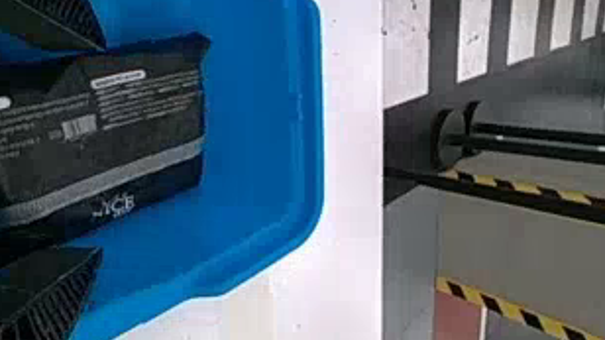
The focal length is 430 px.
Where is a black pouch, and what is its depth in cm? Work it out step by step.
Location: (83, 122)
Endpoints: (60, 59), (88, 229)
Size in the image = √((88 - 60)² + (229 - 59)²) = 172 px
Actual size ≈ 7.0 cm
Depth = focal length × actual size / size in the image = 430 × 7.0 / 172 = 17.5 cm
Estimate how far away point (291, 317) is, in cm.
34.8
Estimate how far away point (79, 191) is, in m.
0.171
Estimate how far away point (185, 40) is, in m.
0.211
